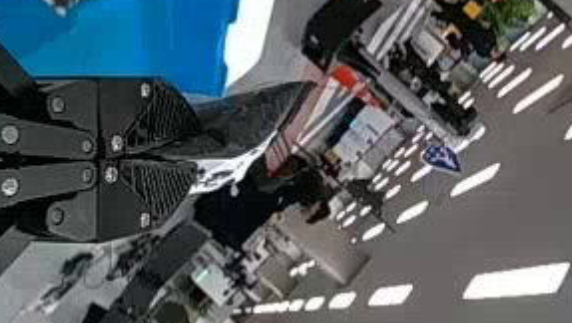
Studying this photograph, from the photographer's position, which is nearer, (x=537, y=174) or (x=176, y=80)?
(x=176, y=80)

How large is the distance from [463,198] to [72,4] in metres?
5.740

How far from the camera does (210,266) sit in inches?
263.26

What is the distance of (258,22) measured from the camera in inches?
27.76

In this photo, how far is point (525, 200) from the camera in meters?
4.187

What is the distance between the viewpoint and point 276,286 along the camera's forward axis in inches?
337.65

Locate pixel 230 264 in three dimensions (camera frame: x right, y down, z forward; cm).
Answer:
(-81.7, 154.1, 659.7)

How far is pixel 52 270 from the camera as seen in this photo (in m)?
3.088

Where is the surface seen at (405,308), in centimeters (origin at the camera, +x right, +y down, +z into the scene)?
(130.1, 159.6, 457.1)

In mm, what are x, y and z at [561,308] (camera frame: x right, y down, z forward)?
(1865, 1000, 2730)

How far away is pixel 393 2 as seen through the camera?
15.979 feet

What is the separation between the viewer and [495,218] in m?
4.408

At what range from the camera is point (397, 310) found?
465.2 centimetres

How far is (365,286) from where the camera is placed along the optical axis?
5.859 meters

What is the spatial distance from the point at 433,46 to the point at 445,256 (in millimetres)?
5593

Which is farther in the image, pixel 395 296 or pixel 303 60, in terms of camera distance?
pixel 395 296

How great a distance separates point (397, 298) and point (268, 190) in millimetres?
1933

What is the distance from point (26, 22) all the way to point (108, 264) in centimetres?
396.8

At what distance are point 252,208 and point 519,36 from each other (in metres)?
8.124

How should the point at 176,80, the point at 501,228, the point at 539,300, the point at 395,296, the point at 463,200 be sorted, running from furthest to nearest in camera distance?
the point at 463,200
the point at 395,296
the point at 501,228
the point at 539,300
the point at 176,80

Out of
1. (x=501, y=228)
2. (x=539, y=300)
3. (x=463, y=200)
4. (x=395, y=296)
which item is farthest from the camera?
(x=463, y=200)

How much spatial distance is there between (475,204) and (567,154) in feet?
3.974
